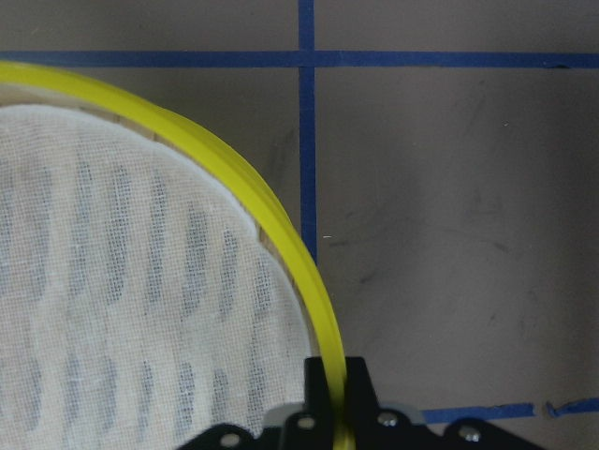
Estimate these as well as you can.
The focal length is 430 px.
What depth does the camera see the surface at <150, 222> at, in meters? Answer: Approximately 0.165 meters
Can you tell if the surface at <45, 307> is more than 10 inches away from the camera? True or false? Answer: False
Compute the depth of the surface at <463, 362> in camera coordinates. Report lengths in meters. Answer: Approximately 0.294 meters
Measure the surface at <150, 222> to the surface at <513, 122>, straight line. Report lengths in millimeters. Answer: Approximately 243 millimeters
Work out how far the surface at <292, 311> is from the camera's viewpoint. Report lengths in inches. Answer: Approximately 6.2 inches
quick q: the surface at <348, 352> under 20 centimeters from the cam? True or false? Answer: False
